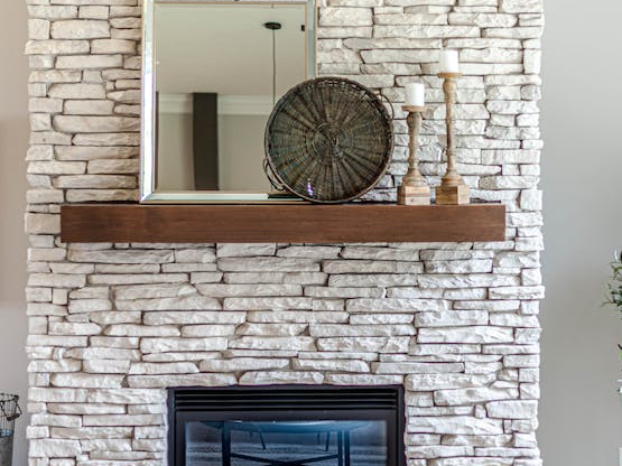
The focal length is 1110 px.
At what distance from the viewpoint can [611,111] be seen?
427 centimetres

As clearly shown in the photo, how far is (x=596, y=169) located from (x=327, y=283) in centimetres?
121

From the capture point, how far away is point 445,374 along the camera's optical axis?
12.6 ft

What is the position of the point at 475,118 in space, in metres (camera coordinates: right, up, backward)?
(0.57, 0.40, -3.82)

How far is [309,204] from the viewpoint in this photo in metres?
3.66

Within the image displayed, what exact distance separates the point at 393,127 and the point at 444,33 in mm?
367

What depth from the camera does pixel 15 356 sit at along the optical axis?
14.1 ft

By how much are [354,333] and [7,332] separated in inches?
54.7

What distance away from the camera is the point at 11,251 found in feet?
14.1

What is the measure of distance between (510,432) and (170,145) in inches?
60.1

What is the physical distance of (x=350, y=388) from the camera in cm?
384

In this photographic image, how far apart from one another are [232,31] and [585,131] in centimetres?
143

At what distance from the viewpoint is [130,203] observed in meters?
3.82

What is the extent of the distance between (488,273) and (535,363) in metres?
0.35

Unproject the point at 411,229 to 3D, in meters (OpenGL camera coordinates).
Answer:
(0.33, 0.01, -3.60)

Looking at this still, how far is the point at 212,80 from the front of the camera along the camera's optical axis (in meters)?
3.80

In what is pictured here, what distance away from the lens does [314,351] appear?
3.84 m

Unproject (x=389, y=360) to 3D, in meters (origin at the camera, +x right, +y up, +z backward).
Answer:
(0.27, -0.44, -3.83)
